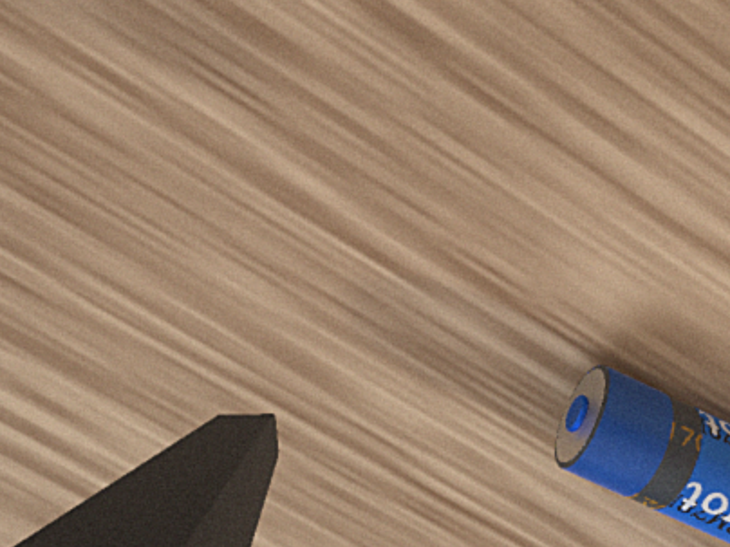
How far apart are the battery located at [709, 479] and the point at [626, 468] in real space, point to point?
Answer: around 15mm
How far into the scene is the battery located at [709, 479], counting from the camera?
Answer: around 138mm
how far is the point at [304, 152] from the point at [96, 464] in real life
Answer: around 83mm
